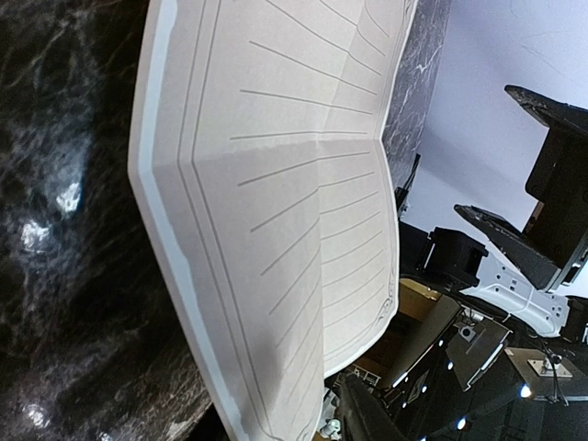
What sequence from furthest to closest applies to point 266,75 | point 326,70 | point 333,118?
point 333,118
point 326,70
point 266,75

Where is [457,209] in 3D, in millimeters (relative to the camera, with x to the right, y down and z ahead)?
(99, -7, 164)

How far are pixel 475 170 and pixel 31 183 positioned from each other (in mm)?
655

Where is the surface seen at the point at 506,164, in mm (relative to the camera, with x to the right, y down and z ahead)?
(418, -108, 492)

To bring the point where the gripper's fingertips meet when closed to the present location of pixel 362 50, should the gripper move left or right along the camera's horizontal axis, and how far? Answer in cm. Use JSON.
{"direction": "right", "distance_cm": 3.3}

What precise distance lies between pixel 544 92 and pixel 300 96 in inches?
21.41

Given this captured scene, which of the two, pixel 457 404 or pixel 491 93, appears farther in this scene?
pixel 457 404

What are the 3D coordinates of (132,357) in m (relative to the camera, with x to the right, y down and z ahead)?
(-0.045, 0.040, 0.079)

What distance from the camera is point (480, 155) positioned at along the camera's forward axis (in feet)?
1.69

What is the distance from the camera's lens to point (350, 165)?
165mm

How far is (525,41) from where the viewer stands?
353mm

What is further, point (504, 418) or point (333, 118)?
point (504, 418)

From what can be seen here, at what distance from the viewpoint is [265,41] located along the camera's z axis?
2.97 inches

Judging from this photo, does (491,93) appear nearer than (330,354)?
No

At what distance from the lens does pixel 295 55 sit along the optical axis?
0.296 ft

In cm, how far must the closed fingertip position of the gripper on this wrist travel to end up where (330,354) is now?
7.5

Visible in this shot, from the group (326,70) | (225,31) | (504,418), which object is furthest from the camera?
(504,418)

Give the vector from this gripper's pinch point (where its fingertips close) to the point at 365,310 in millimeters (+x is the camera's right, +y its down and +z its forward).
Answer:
(45, 0, 89)

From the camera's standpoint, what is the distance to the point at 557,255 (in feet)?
0.48

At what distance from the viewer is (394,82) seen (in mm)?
205

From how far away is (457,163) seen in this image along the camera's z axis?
55.3cm

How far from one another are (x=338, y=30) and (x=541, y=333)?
51.4 centimetres

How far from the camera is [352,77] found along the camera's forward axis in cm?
13.2

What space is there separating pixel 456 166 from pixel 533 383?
55.5 cm

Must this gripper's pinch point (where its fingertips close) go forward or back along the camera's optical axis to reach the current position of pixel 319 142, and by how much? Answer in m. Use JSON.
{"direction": "forward", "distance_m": 0.038}

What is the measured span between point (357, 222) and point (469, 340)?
89.1 cm
